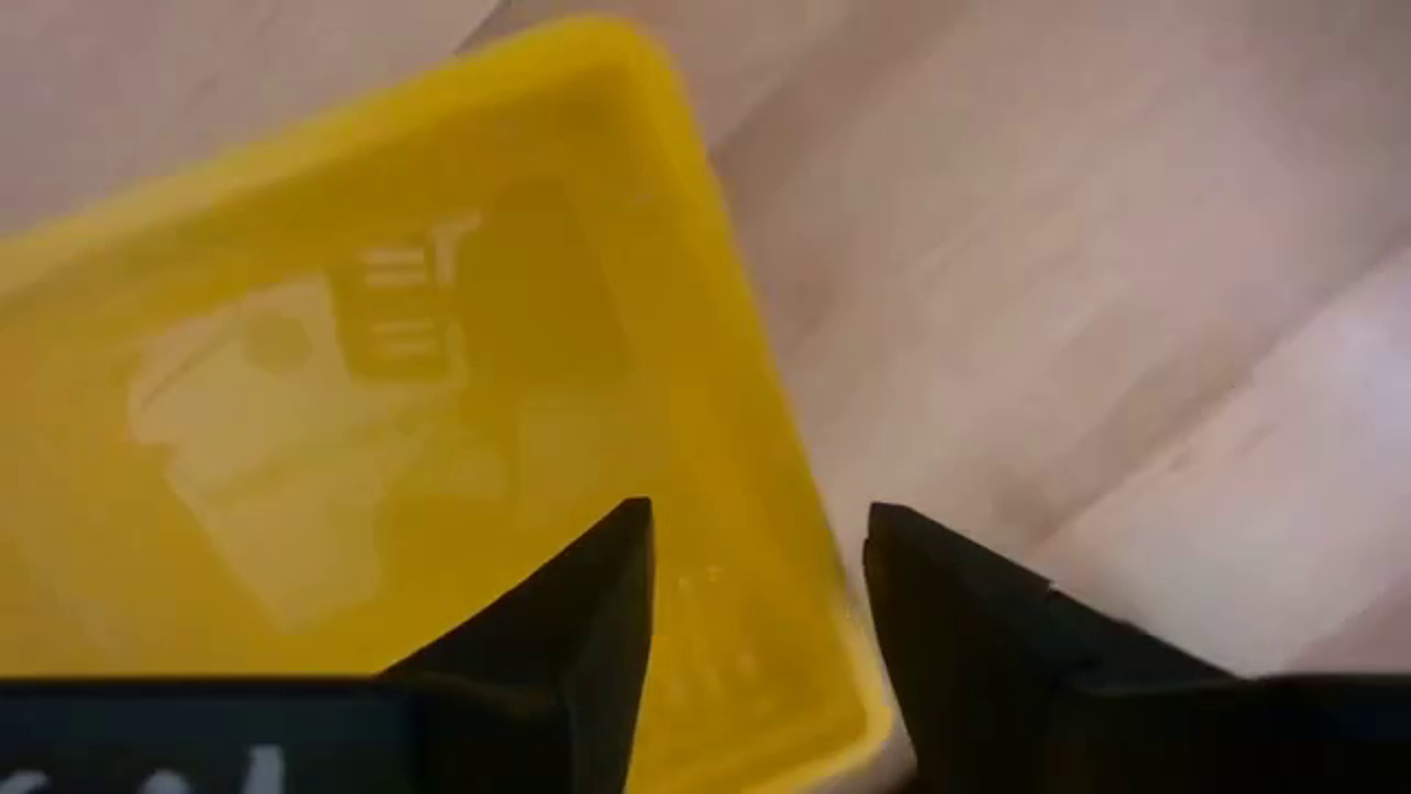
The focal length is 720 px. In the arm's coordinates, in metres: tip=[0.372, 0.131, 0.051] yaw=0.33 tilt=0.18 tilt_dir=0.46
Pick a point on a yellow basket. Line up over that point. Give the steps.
Yellow basket: pixel (384, 342)
Spot straight below the gripper: (713, 416)
Offset right in the image ~ -0.064 m
Offset up in the image ~ 0.019 m
Image right, in the arm's axes = (cos(yaw), sin(yaw)) = (cos(0.33), sin(0.33)) = (0.946, 0.324)
Image up, in the arm's axes = (-sin(yaw), cos(yaw)) = (-0.324, 0.946)
Move = offset right * image right + offset up * image up = -0.064 * (0.946, 0.324) + 0.019 * (-0.324, 0.946) = (-0.067, -0.003) m
Goal = tip + move = (0.372, 0.131) + (-0.067, -0.003) = (0.305, 0.128) m
Distance to move = sqrt((-0.067)**2 + (-0.003)**2) = 0.067 m
Lined up before the move (within 0.02 m)? 0.067 >= 0.02, so no
